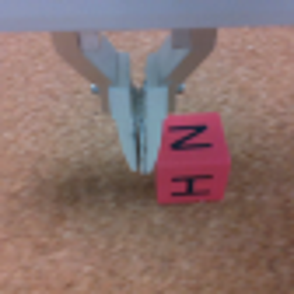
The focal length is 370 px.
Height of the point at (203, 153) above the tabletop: 0.04 m
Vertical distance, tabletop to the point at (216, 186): 0.02 m
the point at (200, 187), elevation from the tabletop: 0.02 m
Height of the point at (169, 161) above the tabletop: 0.04 m
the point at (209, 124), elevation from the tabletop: 0.04 m
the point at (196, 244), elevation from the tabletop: 0.00 m
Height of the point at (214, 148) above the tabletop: 0.04 m
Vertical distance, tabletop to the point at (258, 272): 0.00 m
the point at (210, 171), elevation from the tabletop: 0.03 m
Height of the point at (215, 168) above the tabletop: 0.03 m
